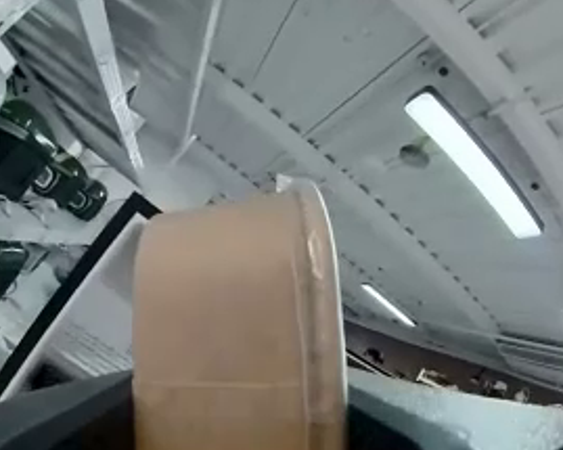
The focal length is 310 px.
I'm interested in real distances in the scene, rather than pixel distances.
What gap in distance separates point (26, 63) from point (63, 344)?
110.7cm

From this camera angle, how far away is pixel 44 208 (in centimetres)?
83.6

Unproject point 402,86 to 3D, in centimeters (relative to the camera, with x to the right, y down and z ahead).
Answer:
(81.0, -88.4, 194.6)

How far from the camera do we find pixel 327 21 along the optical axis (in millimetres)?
1803

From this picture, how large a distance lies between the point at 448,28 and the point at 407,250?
261.4 cm

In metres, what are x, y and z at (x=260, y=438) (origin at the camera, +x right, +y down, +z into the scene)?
(-0.004, 0.063, 0.083)

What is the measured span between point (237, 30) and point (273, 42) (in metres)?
0.33

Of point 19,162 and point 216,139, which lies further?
point 216,139

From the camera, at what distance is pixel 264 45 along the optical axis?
226.1 cm

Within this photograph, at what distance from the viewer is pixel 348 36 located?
1831mm

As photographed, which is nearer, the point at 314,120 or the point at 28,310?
the point at 28,310

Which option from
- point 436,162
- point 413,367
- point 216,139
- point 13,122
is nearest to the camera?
point 13,122

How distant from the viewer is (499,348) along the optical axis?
13.347 ft

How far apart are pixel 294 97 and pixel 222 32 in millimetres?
822

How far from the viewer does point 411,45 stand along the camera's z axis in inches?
65.04

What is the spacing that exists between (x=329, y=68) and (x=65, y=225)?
198.1cm

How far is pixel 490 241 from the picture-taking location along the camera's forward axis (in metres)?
2.76

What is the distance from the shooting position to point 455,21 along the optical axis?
1317 millimetres

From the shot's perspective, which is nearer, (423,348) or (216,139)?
(216,139)

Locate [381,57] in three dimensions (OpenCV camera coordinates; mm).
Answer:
(657, -1035, 1844)

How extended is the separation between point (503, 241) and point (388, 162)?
126.8 centimetres

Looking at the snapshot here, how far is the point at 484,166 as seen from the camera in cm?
163.7

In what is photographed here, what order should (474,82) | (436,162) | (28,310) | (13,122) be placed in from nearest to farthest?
(13,122) → (28,310) → (474,82) → (436,162)
